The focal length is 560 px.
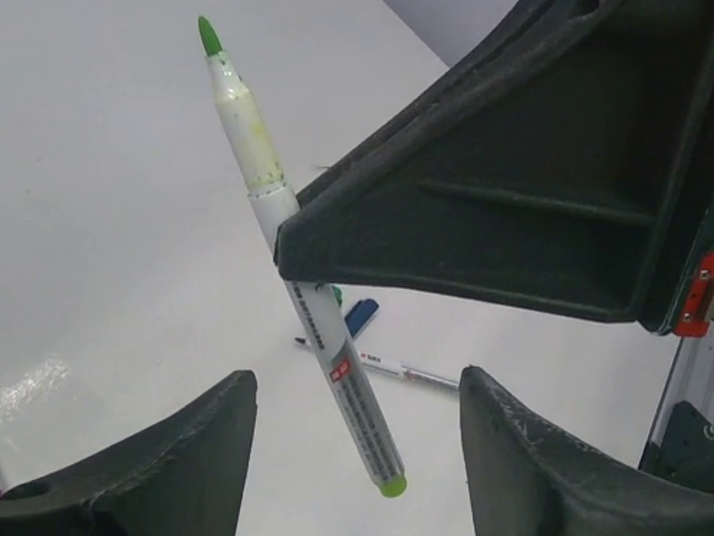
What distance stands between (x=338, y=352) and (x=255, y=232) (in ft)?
0.904

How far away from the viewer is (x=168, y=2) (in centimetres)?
49.0

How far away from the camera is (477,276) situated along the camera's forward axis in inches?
4.99

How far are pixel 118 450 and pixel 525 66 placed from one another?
10.0 centimetres

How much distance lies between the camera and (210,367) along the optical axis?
33.4cm

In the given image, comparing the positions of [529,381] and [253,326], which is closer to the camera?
[253,326]

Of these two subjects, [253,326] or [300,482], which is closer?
[300,482]

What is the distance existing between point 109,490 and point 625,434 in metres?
0.485

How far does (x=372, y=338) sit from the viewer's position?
0.399 m

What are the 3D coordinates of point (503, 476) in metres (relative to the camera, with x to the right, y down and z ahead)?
(0.026, 0.037, 0.096)

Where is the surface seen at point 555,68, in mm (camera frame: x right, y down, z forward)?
(39, -39, 108)

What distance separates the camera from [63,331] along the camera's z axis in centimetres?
30.9

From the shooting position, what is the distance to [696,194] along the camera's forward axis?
105mm

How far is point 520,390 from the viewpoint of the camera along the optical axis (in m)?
0.436

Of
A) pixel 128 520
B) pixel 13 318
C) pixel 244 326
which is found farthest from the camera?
pixel 244 326

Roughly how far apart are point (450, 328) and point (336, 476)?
6.14 inches

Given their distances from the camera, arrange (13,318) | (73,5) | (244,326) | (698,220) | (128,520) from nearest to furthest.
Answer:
(128,520) → (698,220) → (13,318) → (244,326) → (73,5)

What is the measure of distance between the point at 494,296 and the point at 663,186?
0.042m

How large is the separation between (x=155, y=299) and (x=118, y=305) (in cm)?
2.1

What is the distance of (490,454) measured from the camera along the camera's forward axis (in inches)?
4.21

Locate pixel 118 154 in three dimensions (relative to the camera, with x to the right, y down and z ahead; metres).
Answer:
(-0.160, -0.076, 0.385)

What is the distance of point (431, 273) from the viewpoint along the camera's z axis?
12.7cm

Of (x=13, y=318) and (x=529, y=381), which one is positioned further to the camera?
(x=529, y=381)
